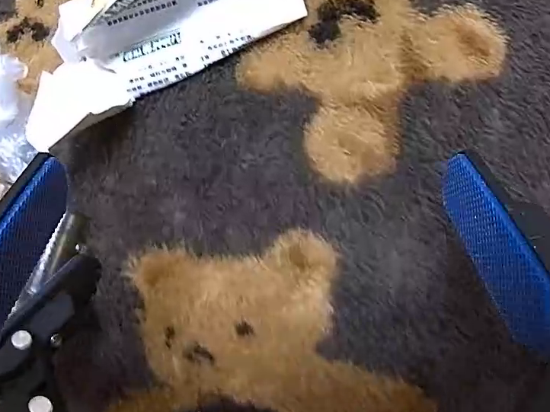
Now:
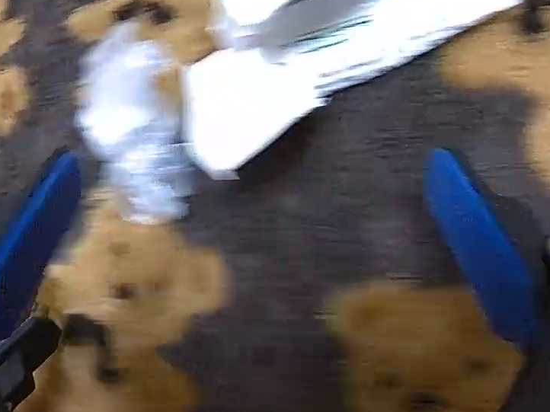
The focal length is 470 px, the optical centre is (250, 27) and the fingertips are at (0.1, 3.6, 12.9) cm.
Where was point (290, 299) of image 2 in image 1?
[103, 259]
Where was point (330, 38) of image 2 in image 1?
[147, 48]
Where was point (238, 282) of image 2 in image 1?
[68, 245]
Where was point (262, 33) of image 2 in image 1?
[95, 46]
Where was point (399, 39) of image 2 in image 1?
[200, 48]
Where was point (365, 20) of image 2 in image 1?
[175, 33]
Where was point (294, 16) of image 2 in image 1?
[121, 31]
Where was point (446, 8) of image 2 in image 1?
[244, 21]
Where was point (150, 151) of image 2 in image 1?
[14, 140]
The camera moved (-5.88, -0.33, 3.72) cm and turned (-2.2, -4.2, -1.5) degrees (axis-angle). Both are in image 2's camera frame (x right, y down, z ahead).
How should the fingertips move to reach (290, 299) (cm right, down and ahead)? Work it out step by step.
In image 1: (103, 259)
Lens distortion: too large to triangulate
Depth by eye ≈ 12.8 cm
Right of the camera ≈ 1.2 cm
Down from the camera ≈ 8.5 cm
From the fingertips = (right, down, depth) - fingertips = (1.2, 8.5, 12.8) - (0.1, 3.6, 12.9) = (1.1, 4.9, -0.1) cm
Between the fingers? no
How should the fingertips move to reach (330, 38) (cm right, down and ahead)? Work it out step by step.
In image 1: (147, 48)
Lens distortion: small
Without the rotation = (147, 48) rotated by (2.2, 4.2, 1.5) degrees = (182, 28)
Disparity in x = 182 - 330 = -148 px
Pixels from centre = 182 - 250 = -68 px
Depth = (focal length * move right - pixels from centre * move ahead) / disparity = (470 * (-5.88) - (-68) * 3.72) / (-148) = (-2763.6 - (-252.96)) / (-148) = -2510.64 / (-148) = 17.0 cm
Right of the camera = (x - centre x) * depth / focal length = (330 - 250) * 17.0 / 470 = 2.9 cm
Down from the camera = (y - centre y) * depth / focal length = (38 - 27) * 17.0 / 470 = 0.4 cm
From the fingertips = (right, down, depth) - fingertips = (2.9, 0.4, 17.0) - (0.1, 3.6, 12.9) = (2.8, -3.2, 4.1) cm
Between the fingers? no
